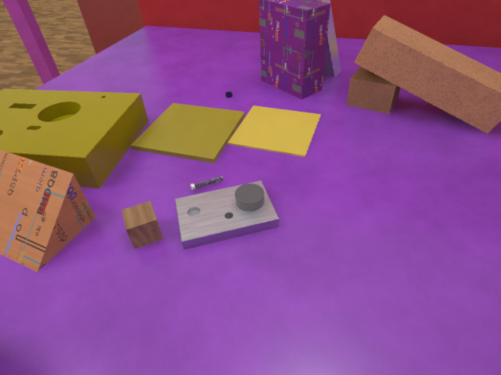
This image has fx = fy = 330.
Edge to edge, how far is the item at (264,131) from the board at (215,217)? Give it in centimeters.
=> 6.3
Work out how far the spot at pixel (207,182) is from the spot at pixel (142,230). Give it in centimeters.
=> 8.7
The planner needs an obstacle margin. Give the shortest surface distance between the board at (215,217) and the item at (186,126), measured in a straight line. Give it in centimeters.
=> 5.6
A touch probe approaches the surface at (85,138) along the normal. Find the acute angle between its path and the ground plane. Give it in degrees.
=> 90
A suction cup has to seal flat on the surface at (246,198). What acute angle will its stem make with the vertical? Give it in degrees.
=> 1
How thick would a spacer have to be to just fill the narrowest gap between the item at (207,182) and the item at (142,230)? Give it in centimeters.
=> 4.6
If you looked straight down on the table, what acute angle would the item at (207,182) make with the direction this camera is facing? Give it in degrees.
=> 69
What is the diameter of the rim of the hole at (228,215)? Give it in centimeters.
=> 0.8
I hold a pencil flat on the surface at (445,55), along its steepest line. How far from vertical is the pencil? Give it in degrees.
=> 71
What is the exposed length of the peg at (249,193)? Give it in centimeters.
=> 1.0
